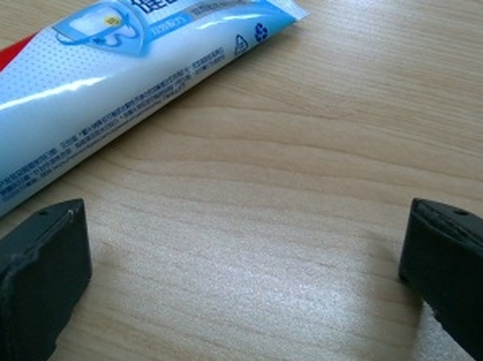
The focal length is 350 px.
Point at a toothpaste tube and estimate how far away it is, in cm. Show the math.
Position in the image: (33, 89)
Opposite edges: (13, 45), (87, 155)
Size in pixels = sqrt((87 - 13)^2 + (155 - 45)^2) = 133 px
True size ≈ 3.8 cm
Distance from the camera = focal length * true size / size in pixels = 350 * 3.8 / 133 = 10.0 cm
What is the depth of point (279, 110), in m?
0.128
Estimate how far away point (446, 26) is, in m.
0.148
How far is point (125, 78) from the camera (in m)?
0.106
